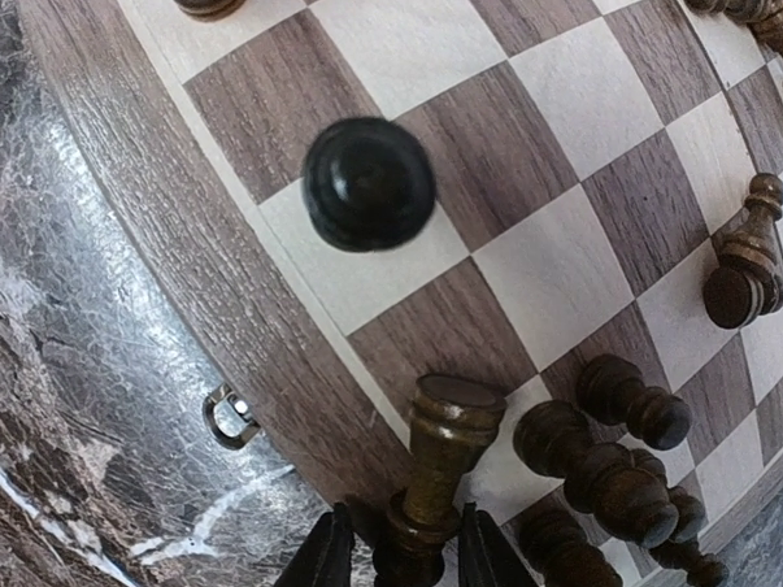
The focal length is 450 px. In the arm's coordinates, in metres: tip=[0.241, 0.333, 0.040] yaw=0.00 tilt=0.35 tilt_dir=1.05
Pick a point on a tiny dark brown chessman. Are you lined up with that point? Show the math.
Tiny dark brown chessman: pixel (627, 499)
Where the gripper would land: (404, 530)
Gap right in the picture ≈ 0.031 m
Gap up in the picture ≈ 0.024 m
Picture right, in the arm's axes = (cos(yaw), sin(yaw)) = (cos(0.00), sin(0.00)) = (1.000, 0.000)
Picture up, in the arm's axes = (-sin(yaw), cos(yaw)) = (0.000, 1.000)
Move = gap right × picture right + gap up × picture up = 0.031 × (1.000, 0.000) + 0.024 × (0.000, 1.000) = (0.031, 0.024) m
Goal = tip + move = (0.241, 0.333) + (0.031, 0.024) = (0.272, 0.357) m
Distance to move = √(0.031² + 0.024²) = 0.039 m
Lined up (within 0.02 m)? 0.039 ≥ 0.02, so no
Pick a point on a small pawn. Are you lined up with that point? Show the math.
Small pawn: pixel (613, 394)
Where the gripper would land: (404, 530)
Gap right in the picture ≈ 0.044 m
Gap up in the picture ≈ 0.033 m
Picture right, in the arm's axes = (cos(yaw), sin(yaw)) = (cos(0.00), sin(0.00)) = (1.000, 0.000)
Picture up, in the arm's axes = (-sin(yaw), cos(yaw)) = (0.000, 1.000)
Move = gap right × picture right + gap up × picture up = 0.044 × (1.000, 0.000) + 0.033 × (0.000, 1.000) = (0.044, 0.033) m
Goal = tip + move = (0.241, 0.333) + (0.044, 0.033) = (0.285, 0.366) m
Distance to move = √(0.044² + 0.033²) = 0.055 m
Lined up (within 0.02 m)? 0.055 ≥ 0.02, so no
